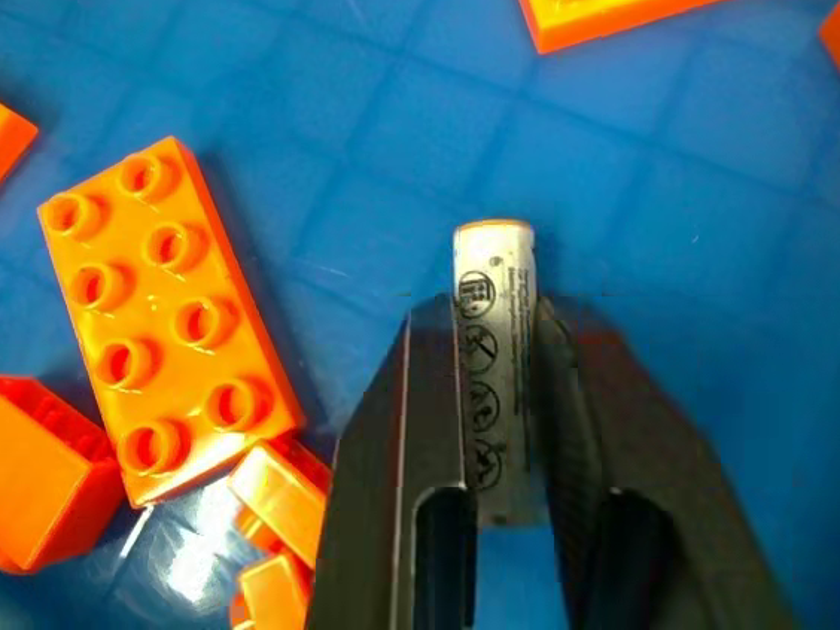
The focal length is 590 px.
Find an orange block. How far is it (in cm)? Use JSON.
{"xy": [29, 472], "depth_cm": 9.9}
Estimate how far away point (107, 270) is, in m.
0.109
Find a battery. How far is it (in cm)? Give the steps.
Position in the image: (495, 268)
Edge pixels: (493, 220), (503, 524)
Size in the image = √((503 − 493)² + (524 − 220)²) = 304 px
Real size ≈ 4.9 cm
Distance from the camera = focal length × real size / size in the image = 590 × 4.9 / 304 = 9.5 cm
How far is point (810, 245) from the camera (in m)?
0.103
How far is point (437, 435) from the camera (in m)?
0.066
